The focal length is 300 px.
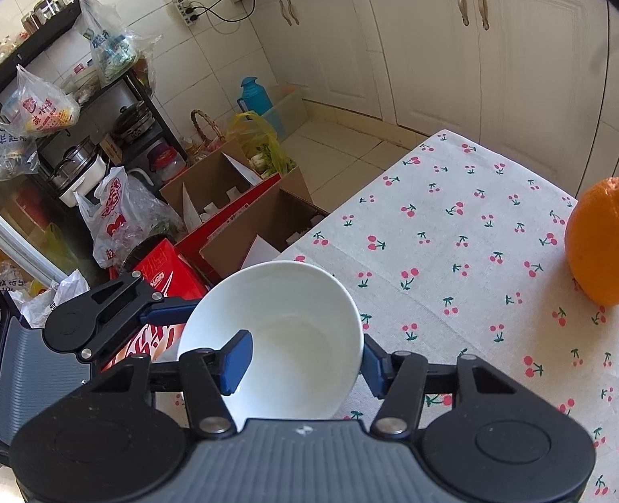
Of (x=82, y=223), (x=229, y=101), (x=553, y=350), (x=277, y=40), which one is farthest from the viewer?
(x=229, y=101)

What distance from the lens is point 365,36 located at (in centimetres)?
88.1

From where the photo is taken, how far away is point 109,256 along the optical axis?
1023 mm

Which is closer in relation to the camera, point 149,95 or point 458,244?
point 458,244

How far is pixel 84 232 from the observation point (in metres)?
1.099

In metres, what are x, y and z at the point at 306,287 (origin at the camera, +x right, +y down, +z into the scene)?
(-0.002, 0.019, 0.163)

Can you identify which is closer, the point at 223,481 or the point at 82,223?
the point at 223,481

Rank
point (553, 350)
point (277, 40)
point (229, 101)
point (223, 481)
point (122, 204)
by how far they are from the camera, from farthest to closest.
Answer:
point (229, 101) > point (277, 40) > point (122, 204) > point (553, 350) > point (223, 481)

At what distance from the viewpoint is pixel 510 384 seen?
0.065 meters

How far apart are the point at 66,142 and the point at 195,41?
32.54 inches

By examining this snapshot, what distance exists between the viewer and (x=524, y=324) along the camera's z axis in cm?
16.2

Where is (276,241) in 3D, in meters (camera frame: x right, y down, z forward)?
(-0.083, -0.025, 0.741)

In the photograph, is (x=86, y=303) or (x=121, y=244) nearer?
(x=86, y=303)

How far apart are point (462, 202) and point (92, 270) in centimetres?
136.5

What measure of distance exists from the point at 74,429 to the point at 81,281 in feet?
2.619

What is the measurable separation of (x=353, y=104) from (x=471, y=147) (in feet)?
3.762

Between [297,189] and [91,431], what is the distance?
693 mm

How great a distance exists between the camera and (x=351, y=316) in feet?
0.455

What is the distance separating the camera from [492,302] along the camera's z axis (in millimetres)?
179

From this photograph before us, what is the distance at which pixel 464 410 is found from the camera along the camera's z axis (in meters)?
0.055

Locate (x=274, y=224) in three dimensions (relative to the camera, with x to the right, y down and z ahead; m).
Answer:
(-0.084, -0.065, 0.721)

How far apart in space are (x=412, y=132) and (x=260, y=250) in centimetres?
82.8

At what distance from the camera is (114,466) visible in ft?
0.117
